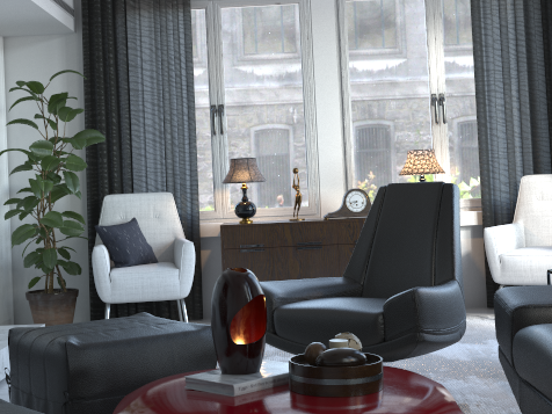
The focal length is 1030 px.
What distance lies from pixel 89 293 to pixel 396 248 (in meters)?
2.79

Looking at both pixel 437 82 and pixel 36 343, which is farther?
pixel 437 82

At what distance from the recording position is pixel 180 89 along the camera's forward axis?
6.51m

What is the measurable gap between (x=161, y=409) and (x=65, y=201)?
427 centimetres

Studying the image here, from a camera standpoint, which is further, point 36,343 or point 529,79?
point 529,79

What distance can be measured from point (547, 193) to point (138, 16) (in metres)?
2.78

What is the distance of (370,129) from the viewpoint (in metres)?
6.65

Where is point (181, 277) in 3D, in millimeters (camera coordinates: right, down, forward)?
(-543, 403, 5895)

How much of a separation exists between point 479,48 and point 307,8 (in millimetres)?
1117

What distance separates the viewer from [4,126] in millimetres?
6599

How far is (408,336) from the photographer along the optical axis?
145 inches

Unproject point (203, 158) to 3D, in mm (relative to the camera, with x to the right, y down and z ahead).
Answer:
(-473, -318, 6664)

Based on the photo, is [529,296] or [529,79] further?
[529,79]

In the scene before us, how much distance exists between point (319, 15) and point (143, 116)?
1.31 meters

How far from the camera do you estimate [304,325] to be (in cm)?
396

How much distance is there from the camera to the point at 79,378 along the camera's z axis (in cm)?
323

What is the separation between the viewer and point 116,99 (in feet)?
21.4

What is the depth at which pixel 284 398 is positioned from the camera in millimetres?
2594

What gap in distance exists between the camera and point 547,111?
21.3ft

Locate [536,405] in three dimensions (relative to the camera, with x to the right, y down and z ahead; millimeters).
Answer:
(795, 605, 3230)

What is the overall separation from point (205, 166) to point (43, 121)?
43.5 inches
